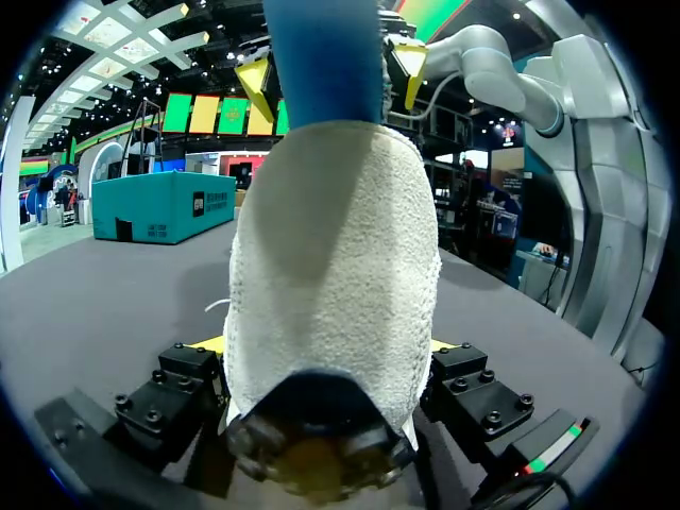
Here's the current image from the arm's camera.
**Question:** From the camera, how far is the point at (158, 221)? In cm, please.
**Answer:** Looking through the camera, the point at (158, 221) is about 33.5 cm away.

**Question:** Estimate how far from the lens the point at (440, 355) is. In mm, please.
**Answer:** The z-distance from the camera to the point at (440, 355) is 72 mm.

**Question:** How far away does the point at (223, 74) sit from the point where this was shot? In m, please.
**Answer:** The range from the camera to the point at (223, 74) is 3.119 m.

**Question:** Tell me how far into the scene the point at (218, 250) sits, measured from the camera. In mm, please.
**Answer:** From where the picture was taken, the point at (218, 250) is about 361 mm away.

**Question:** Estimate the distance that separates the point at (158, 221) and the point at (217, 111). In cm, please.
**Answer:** Measured point to point, the point at (158, 221) and the point at (217, 111) are 532.7 cm apart.

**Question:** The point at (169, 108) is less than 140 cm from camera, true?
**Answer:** No

